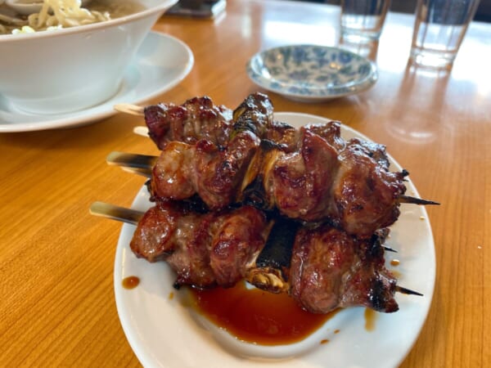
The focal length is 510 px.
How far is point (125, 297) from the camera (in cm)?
21.1
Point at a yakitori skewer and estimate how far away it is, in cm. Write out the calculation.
Position in the image: (279, 184)
Edges: (107, 159), (434, 204)
Apparent size = √((434 - 107)² + (204 - 159)²) = 330 px
Physical size ≈ 13.2 cm
Depth = focal length × physical size / apparent size = 510 × 13.2 / 330 = 20.4 cm
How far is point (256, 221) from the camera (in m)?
0.212
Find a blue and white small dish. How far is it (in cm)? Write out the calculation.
Position in the image: (311, 71)
Edges: (247, 69), (376, 74)
Apparent size = √((376 - 247)² + (74 - 69)²) = 129 px
Physical size ≈ 10.8 cm
Depth = focal length × physical size / apparent size = 510 × 10.8 / 129 = 42.7 cm
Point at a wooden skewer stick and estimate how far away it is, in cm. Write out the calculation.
Position in the image: (115, 213)
Edges: (90, 207), (141, 217)
Apparent size = √((141 - 90)² + (217 - 207)²) = 52 px
Physical size ≈ 2.4 cm
Depth = focal length × physical size / apparent size = 510 × 2.4 / 52 = 23.5 cm
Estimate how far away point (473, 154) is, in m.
0.331
